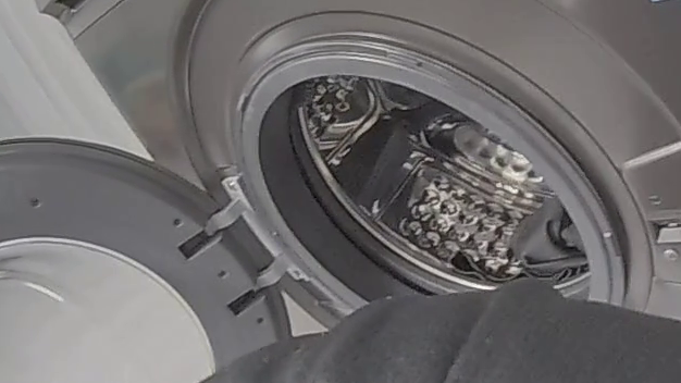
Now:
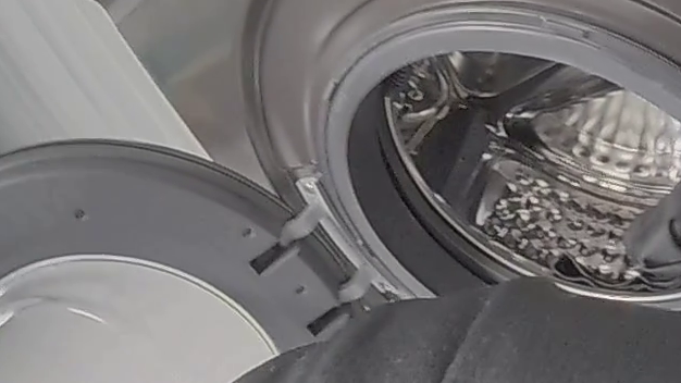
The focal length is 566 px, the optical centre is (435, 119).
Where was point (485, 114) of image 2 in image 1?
[406, 125]
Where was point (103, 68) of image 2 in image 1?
[63, 72]
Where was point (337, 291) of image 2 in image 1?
[256, 276]
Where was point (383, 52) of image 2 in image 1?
[279, 73]
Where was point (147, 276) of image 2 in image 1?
[91, 258]
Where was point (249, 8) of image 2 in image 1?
[178, 33]
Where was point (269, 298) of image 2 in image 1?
[195, 280]
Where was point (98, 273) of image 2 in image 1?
[50, 254]
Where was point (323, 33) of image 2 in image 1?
[236, 56]
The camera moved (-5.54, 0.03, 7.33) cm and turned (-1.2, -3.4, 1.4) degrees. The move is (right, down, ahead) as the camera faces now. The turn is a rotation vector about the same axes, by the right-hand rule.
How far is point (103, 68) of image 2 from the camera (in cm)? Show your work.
In image 1: (63, 72)
Lens distortion: too large to triangulate
Depth by eye ≈ 160.3 cm
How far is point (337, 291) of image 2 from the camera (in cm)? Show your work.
In image 1: (256, 276)
Lens distortion: too large to triangulate
Depth by eye ≈ 46.7 cm
